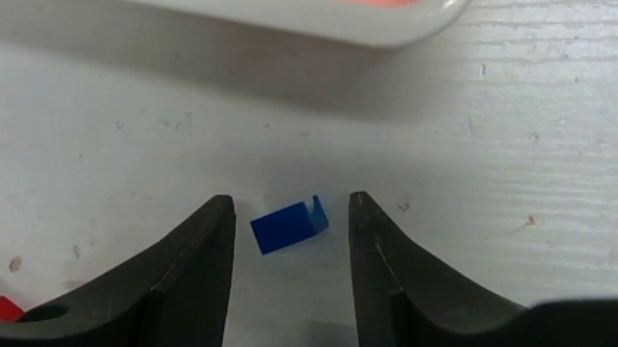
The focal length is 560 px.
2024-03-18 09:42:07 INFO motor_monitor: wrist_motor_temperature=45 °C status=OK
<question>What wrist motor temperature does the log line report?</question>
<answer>45 °C</answer>
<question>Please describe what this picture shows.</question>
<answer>The picture shows a small blue object lying on a worn white surface between two black gripper fingers, with part of a white container visible at the top edge.</answer>
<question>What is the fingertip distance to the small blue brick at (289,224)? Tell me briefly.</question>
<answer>roughly 7 mm</answer>
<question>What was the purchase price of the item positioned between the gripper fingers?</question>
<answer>The price cannot be determined from the photo.</answer>
